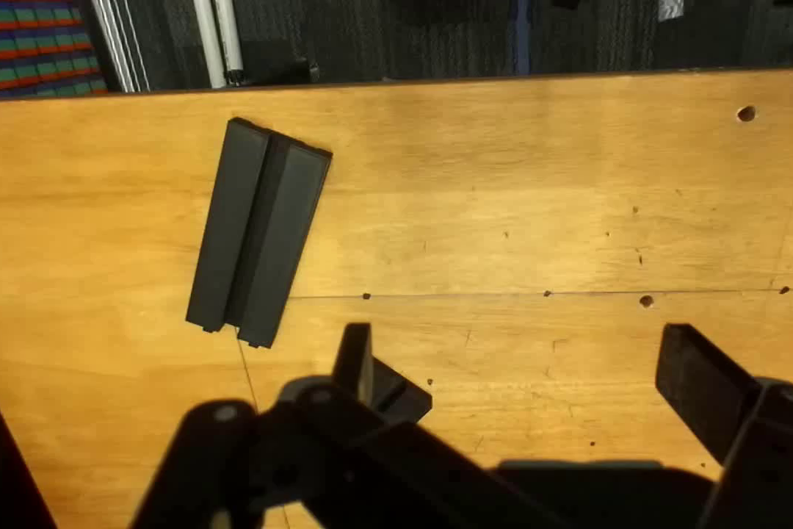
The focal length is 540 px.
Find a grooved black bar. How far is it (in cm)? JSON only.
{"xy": [245, 138], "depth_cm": 32.3}
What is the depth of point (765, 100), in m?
0.314
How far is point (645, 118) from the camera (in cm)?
32.3
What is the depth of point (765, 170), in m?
0.332
